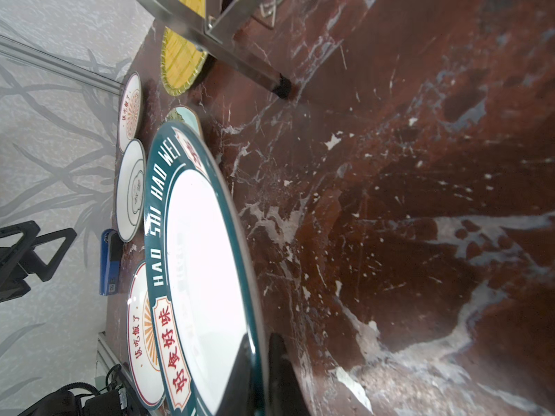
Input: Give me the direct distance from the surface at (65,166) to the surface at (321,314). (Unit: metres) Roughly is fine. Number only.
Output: 0.82
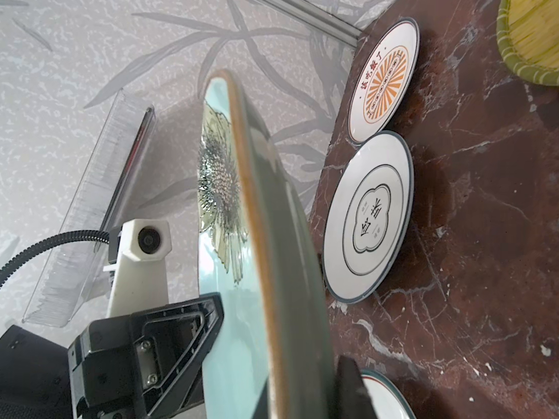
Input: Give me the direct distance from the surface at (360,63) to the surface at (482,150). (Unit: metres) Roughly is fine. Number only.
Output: 0.40
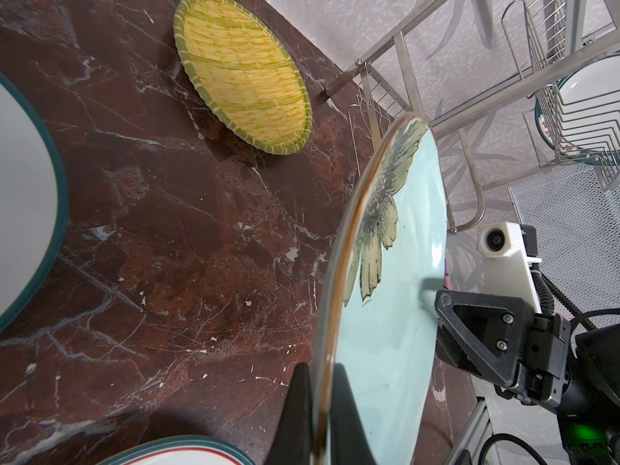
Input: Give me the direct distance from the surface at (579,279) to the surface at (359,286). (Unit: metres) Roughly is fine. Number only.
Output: 0.72
